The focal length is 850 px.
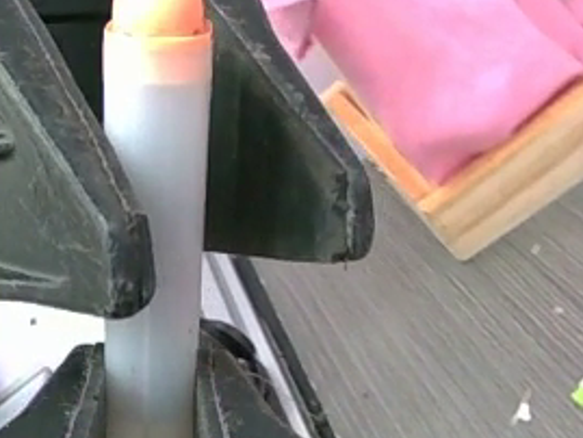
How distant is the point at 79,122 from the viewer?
0.369ft

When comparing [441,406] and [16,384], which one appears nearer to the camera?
[441,406]

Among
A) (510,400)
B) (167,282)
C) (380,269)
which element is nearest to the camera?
(167,282)

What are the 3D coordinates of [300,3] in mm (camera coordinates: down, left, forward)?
(-102, -3, 413)

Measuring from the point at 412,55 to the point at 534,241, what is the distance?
146 millimetres

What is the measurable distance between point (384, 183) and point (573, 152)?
0.173m

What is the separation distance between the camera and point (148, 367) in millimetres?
121

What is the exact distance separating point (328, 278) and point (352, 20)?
237 millimetres

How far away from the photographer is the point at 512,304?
0.536 meters

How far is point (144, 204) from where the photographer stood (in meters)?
0.114

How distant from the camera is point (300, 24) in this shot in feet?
1.454

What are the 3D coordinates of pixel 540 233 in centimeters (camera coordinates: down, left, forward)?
(1.0, -15.5, 56.5)

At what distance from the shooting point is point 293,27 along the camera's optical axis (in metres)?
0.447

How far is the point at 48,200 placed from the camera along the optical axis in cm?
11.7

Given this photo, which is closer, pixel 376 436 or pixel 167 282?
pixel 167 282

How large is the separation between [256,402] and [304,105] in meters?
0.046

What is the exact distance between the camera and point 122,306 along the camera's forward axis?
105 mm

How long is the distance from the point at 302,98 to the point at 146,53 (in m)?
0.032

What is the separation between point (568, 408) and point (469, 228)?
14.8 cm

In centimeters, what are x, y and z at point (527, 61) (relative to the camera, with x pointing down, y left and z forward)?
(-9.4, -13.9, 54.2)

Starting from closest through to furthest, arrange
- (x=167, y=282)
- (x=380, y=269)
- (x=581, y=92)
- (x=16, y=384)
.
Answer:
(x=167, y=282), (x=581, y=92), (x=380, y=269), (x=16, y=384)

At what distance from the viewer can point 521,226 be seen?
0.579 meters

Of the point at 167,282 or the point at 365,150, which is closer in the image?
the point at 167,282
